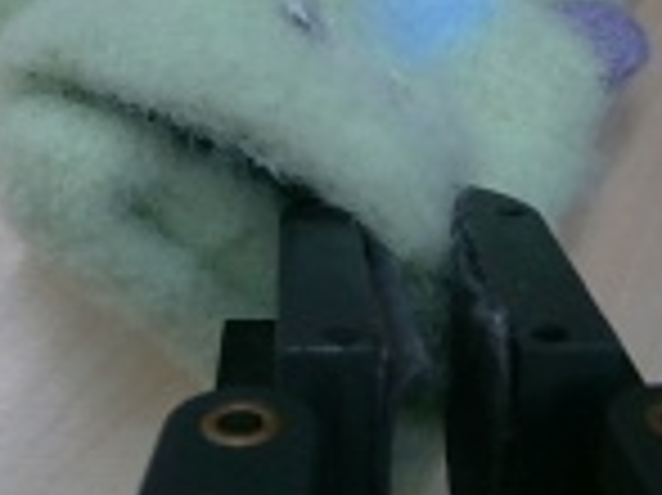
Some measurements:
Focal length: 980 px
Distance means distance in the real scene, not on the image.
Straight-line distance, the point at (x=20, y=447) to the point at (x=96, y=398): ten millimetres.
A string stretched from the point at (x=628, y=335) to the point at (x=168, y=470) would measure eighty-nine millimetres.
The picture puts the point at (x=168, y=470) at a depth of sixty-two millimetres.
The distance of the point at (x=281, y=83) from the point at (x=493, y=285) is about twenty-eight millimetres.
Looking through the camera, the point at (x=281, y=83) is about ninety-two millimetres away.
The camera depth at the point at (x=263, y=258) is ninety-five millimetres.
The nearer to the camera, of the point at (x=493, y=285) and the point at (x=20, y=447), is the point at (x=493, y=285).
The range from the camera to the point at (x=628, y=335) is one hundred thirty-four millimetres.
